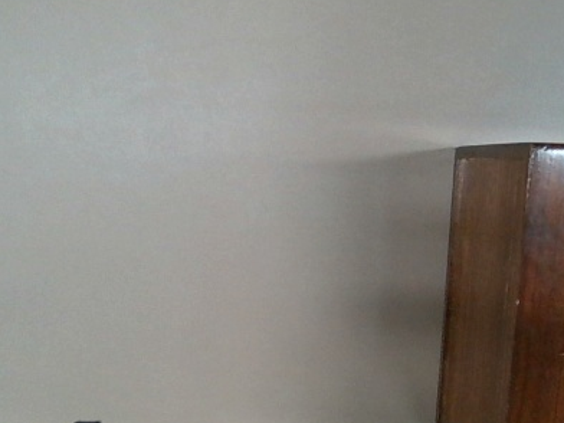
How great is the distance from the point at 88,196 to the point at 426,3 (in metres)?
0.413

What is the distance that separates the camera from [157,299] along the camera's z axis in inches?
24.63

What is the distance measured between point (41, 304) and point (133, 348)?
115 mm

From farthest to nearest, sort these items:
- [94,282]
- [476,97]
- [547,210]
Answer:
[94,282] → [476,97] → [547,210]

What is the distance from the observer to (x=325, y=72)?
59.3 centimetres

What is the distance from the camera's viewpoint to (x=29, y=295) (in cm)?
63.3

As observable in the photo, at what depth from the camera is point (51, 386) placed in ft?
2.106

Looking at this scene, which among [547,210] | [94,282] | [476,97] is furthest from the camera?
[94,282]

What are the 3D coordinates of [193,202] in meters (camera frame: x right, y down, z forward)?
(-0.096, -0.010, 0.614)

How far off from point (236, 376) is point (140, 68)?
0.354 meters

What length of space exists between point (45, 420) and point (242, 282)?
28.8cm

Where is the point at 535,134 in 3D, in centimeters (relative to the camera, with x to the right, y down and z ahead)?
(27.0, -8.2, 58.7)

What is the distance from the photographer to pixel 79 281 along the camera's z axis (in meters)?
0.628

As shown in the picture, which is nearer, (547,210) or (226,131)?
(547,210)

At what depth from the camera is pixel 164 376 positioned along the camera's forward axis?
63.4cm

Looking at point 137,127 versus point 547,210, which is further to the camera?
point 137,127

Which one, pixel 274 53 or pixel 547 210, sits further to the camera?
pixel 274 53

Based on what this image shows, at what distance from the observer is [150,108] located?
607 millimetres

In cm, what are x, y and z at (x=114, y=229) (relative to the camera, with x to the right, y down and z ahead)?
(-18.5, 2.0, 62.1)

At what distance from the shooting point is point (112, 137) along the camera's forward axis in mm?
612

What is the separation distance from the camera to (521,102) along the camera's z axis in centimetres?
58.5

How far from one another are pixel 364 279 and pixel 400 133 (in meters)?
0.163

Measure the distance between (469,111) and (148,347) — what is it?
1.437 ft
